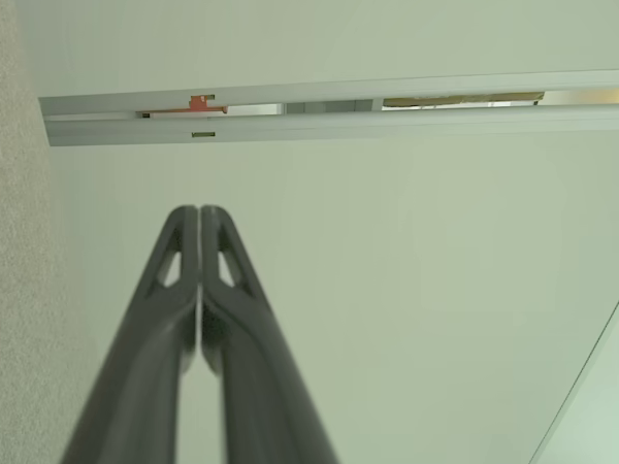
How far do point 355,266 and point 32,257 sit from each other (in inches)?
25.52

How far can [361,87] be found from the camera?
739 millimetres

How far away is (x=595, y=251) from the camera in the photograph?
0.961m

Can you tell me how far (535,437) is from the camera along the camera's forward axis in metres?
1.241

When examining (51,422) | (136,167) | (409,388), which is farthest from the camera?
(409,388)

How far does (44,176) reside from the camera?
0.367m

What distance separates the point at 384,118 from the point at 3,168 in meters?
0.581

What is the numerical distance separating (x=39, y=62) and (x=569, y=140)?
78.5cm

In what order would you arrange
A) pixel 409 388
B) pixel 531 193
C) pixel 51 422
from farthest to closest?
pixel 409 388
pixel 531 193
pixel 51 422

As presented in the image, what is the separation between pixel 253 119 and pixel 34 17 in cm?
34.0

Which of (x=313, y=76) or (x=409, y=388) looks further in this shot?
(x=409, y=388)

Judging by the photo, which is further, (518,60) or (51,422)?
(518,60)

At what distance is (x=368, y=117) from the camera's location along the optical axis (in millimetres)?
764

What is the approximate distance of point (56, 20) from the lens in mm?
606

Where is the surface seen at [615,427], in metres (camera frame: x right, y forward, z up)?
(0.642, 1.273, -0.417)

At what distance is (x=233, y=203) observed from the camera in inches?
31.62

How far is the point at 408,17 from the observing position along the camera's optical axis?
2.271 ft

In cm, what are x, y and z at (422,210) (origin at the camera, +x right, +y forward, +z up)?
(17.4, 87.1, 3.6)

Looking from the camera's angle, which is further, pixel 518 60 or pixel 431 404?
pixel 431 404

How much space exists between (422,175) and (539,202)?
0.652 ft

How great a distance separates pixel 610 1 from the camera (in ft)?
2.379

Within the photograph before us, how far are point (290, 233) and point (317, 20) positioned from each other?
0.341 meters

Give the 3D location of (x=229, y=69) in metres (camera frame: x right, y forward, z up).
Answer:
(-0.109, 0.691, 0.229)
